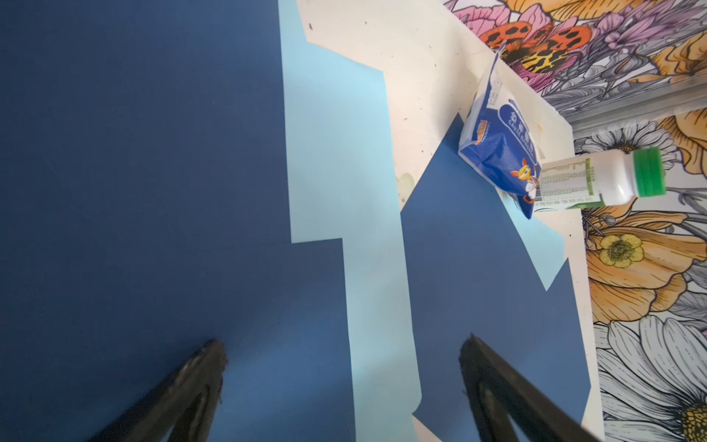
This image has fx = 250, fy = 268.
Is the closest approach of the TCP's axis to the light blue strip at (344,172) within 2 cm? No.
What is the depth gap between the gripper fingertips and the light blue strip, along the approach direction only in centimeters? Estimated 7.4 cm.
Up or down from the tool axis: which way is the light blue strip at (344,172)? It's up in the gripper's frame.
